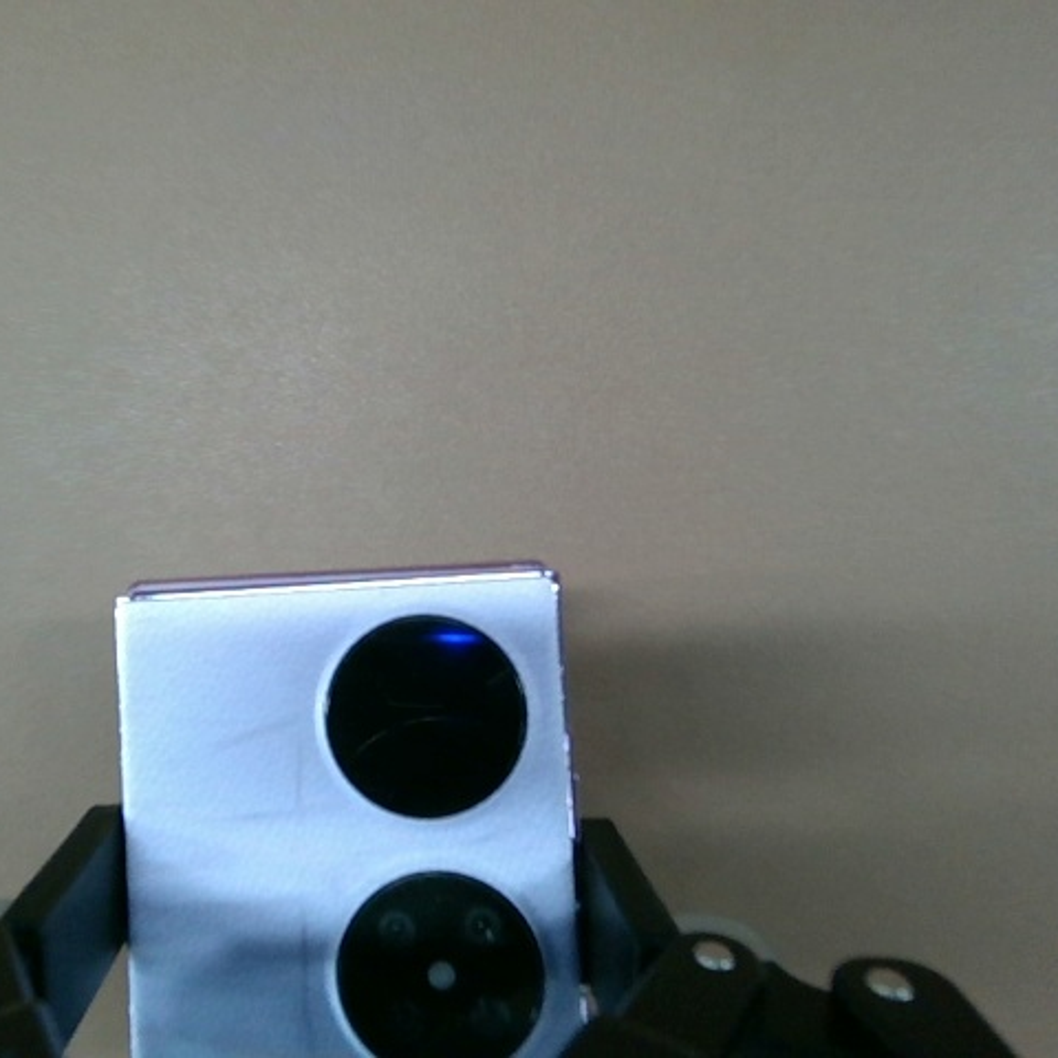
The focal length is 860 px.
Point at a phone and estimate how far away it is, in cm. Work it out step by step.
Location: (351, 821)
Endpoints: (126, 827), (573, 807)
Span in the image = √((573 - 126)² + (827 - 807)²) = 447 px
True span ≈ 7.3 cm
Depth = focal length · true span / span in the image = 860 · 7.3 / 447 = 14.0 cm
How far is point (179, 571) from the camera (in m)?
0.188
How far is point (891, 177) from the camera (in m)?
0.190
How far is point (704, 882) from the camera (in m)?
0.188
